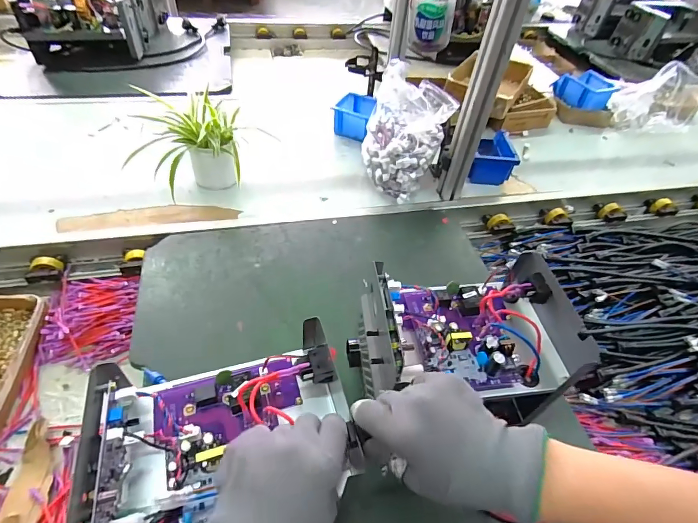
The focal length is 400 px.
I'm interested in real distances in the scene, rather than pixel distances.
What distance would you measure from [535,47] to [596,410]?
1667mm

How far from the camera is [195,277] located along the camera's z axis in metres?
0.661

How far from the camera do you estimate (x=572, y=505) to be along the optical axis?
0.263m

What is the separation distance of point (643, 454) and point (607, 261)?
0.386 metres

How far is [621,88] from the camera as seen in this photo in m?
1.153

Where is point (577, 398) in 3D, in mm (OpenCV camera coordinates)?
(371, 223, 646)

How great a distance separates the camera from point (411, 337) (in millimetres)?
465

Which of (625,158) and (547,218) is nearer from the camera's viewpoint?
(547,218)

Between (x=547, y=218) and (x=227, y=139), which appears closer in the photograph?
(x=227, y=139)

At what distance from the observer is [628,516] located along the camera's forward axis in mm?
259

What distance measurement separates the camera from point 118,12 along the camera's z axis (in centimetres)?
108.3

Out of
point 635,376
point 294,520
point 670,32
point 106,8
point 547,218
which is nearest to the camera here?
point 294,520

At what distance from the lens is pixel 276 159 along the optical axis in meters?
0.872

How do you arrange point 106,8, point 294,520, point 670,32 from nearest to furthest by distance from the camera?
1. point 294,520
2. point 106,8
3. point 670,32

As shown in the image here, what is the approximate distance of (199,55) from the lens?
1228mm

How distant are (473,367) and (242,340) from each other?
33.0cm

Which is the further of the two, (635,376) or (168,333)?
(635,376)

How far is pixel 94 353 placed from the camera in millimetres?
637

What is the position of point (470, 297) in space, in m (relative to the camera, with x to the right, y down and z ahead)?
(0.143, 0.042, 0.466)

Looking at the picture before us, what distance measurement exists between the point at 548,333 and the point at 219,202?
2.087ft

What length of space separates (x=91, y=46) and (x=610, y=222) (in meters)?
1.495

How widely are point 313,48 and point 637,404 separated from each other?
1.519m

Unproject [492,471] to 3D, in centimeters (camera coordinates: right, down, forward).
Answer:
(9.7, 14.2, 26.9)
